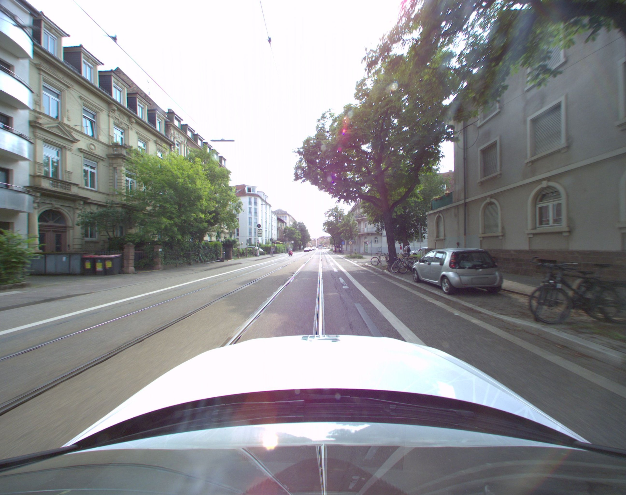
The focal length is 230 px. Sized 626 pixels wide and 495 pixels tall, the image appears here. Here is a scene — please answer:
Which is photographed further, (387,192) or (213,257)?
(213,257)

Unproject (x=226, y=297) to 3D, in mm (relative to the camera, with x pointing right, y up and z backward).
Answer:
(-2800, -1557, -7212)

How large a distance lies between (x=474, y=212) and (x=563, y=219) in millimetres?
5149

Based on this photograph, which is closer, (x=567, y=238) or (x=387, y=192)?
(x=567, y=238)

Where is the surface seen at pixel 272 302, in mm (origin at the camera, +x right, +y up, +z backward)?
(-1258, -1574, -6616)

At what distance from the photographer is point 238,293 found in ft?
25.6

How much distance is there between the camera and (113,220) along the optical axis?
646 inches

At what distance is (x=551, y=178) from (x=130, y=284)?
18.0 m

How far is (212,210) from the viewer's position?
1960 centimetres

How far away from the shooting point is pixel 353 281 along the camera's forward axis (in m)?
10.4

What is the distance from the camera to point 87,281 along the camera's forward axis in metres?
10.8

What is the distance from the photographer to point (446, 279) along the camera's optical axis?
764 centimetres

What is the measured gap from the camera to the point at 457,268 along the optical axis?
7.35 m

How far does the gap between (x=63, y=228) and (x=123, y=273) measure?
6.99 m

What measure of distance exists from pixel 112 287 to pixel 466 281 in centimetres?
1337

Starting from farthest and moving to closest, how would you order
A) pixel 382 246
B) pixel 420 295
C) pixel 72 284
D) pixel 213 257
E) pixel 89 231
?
1. pixel 382 246
2. pixel 213 257
3. pixel 89 231
4. pixel 72 284
5. pixel 420 295

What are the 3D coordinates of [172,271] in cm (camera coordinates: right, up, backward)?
(-972, -167, -1570)

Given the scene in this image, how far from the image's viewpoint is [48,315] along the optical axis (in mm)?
5489

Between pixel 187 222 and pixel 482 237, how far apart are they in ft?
66.5

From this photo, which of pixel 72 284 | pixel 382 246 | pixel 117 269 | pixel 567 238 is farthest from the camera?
pixel 382 246

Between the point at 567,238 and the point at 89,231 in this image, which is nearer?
the point at 567,238

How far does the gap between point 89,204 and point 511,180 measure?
26677mm

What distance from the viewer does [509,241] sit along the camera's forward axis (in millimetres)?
11120
